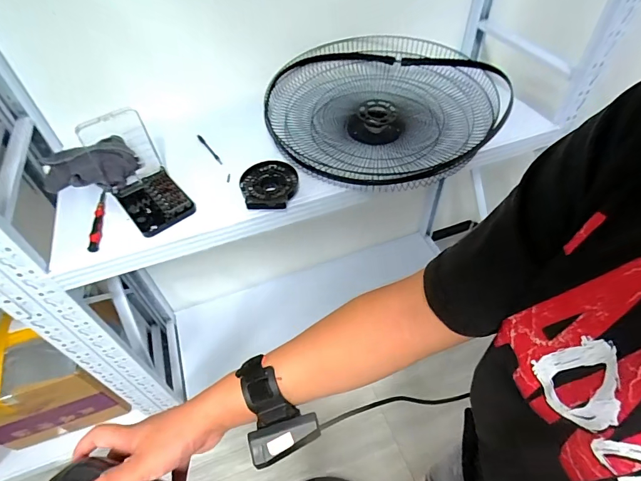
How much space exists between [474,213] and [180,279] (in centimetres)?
132.6

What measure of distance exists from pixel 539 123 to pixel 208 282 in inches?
46.56

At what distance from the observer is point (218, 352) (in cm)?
156.6

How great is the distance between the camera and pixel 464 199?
1.69 meters

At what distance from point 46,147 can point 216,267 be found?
67.6 cm

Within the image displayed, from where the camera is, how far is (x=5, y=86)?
0.77m

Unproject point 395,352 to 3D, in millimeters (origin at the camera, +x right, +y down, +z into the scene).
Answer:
(75, 112, 381)

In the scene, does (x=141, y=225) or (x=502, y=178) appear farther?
(x=502, y=178)

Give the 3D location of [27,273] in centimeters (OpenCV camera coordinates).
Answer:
(-49.9, 5.6, 65.4)

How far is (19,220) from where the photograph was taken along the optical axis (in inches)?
39.18

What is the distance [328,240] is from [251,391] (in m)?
1.20

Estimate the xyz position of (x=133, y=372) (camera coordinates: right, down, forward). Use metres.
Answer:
(-0.486, 0.342, 0.992)

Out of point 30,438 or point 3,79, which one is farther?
point 30,438

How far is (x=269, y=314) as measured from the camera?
5.449 ft

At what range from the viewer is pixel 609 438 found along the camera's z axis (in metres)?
0.22

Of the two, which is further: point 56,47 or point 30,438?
point 30,438

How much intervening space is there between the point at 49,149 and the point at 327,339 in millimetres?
867

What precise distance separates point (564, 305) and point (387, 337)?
166 mm

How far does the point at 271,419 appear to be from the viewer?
385mm

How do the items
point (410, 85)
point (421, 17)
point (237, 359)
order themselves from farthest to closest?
point (237, 359)
point (421, 17)
point (410, 85)

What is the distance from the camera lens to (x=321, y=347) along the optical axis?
393 mm

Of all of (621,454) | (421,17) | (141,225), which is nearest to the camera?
(621,454)

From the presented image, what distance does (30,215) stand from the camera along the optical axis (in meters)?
1.00
